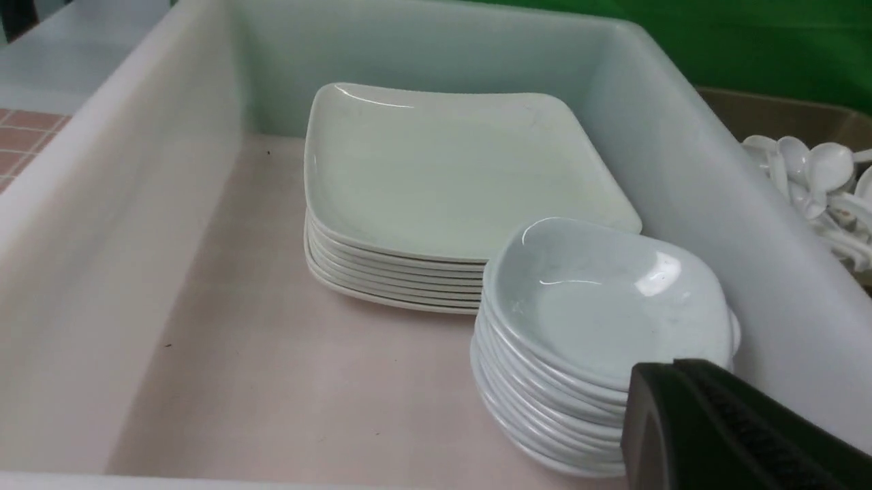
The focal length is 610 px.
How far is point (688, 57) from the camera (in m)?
0.600
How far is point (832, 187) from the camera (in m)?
0.539
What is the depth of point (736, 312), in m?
0.348
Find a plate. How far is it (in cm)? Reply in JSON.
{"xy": [440, 169], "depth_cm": 52.3}
